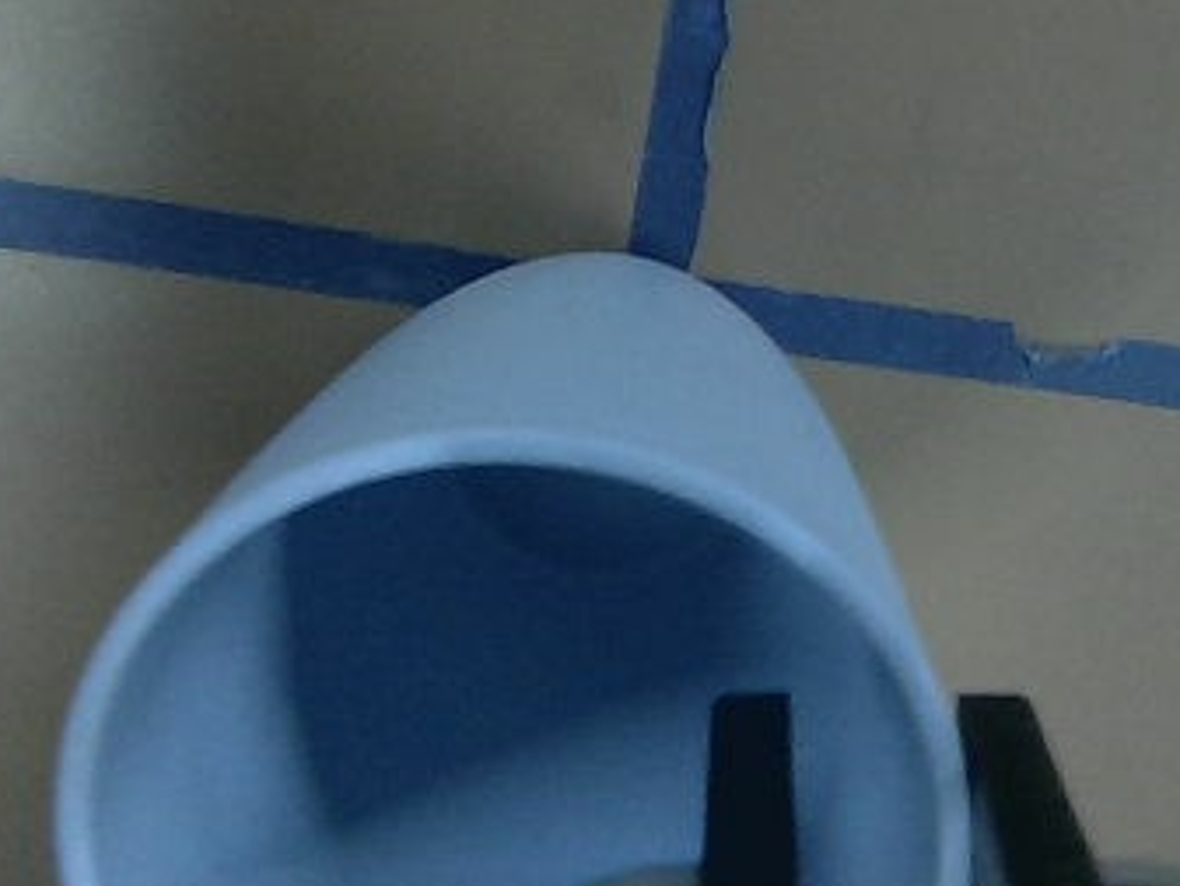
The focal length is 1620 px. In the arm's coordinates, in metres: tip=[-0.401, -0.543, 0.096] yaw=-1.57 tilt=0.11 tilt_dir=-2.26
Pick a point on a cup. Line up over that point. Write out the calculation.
Cup: at (491, 597)
Spot straight below the gripper: (846, 716)
Error right in the picture: about -0.043 m
Error up in the picture: about -0.009 m, ignoring height (the point only appears above the landing spot because of the viewpoint)
Picture right, in the arm's axes = (cos(yaw), sin(yaw)) = (cos(-1.57), sin(-1.57)) = (0.001, -1.000)
Picture up, in the arm's axes = (-sin(yaw), cos(yaw)) = (1.000, 0.001)
Move = error right * picture right + error up * picture up = -0.043 * (0.001, -1.000) + (-0.009) * (1.000, 0.001) = (-0.009, 0.043) m
Goal = tip + move = (-0.401, -0.543) + (-0.009, 0.043) = (-0.410, -0.500) m
Length of the move = sqrt((-0.009)^2 + 0.043^2) = 0.044 m
Lined up to begin with (within 0.02 m)? 0.044 >= 0.02, so no
